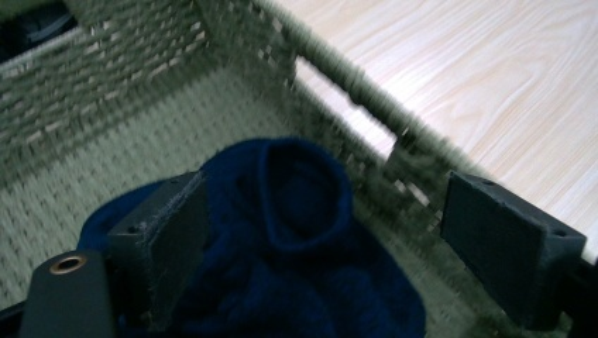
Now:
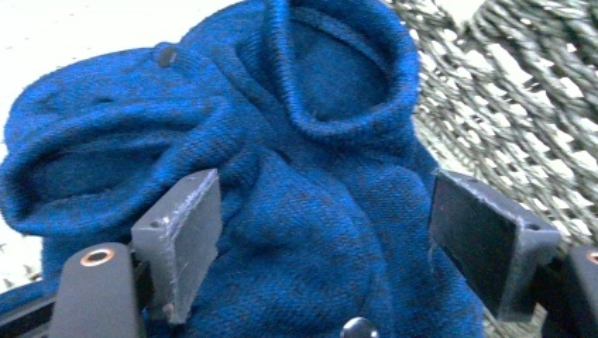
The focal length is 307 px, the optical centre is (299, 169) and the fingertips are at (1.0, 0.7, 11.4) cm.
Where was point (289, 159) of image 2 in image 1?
[272, 264]
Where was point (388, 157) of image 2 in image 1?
[340, 261]
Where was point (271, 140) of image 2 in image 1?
[260, 248]
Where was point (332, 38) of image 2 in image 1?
[301, 174]
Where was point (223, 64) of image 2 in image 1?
[228, 192]
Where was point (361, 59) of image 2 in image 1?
[322, 188]
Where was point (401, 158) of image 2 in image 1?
[350, 261]
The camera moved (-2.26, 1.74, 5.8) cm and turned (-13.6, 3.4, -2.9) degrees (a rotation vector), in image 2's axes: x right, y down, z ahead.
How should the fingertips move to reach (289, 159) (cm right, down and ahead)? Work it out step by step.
Same point in image 1: (272, 264)
Lens distortion: small
Without the rotation = (272, 264) rotated by (13.6, -3.4, 2.9) degrees = (252, 187)
Parallax in x = 252 − 289 = -37 px
Pixels from centre = 252 − 299 = -47 px
Depth = (focal length × move right − pixels from centre × move ahead) / parallax = (307 × (-2.26) − (-47) × 5.8) / (-37) = (-693.82 − (-272.6)) / (-37) = -421.22 / (-37) = 11.4 cm
Right of the camera = (x − centre x) × depth / focal length = (289 − 299) × 11.4 / 307 = -0.4 cm
Down from the camera = (y − centre y) × depth / focal length = (159 − 169) × 11.4 / 307 = -0.4 cm
From the fingertips = (right, down, depth) − fingertips = (-0.4, -0.4, 11.4) − (1.0, 0.7, 11.4) = (-1.4, -1.1, 0.0) cm
Would the fingertips close on that exact spot? maybe
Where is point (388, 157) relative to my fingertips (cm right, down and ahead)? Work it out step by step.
Same point in image 1: (340, 261)
Lens distortion: small
Without the rotation = (340, 261) rotated by (13.6, -3.4, 2.9) degrees = (318, 187)
Parallax in x = 318 − 388 = -70 px
Pixels from centre = 318 − 299 = 19 px
Depth = (focal length × move right − pixels from centre × move ahead) / parallax = (307 × (-2.26) − 19 × 5.8) / (-70) = (-693.82 − 110.2) / (-70) = -804.02 / (-70) = 11.5 cm
Right of the camera = (x − centre x) × depth / focal length = (388 − 299) × 11.5 / 307 = 3.3 cm
Down from the camera = (y − centre y) × depth / focal length = (157 − 169) × 11.5 / 307 = -0.4 cm
From the fingertips = (right, down, depth) − fingertips = (3.3, -0.4, 11.5) − (1.0, 0.7, 11.4) = (2.3, -1.1, 0.1) cm
Would the fingertips close on that exact spot? maybe
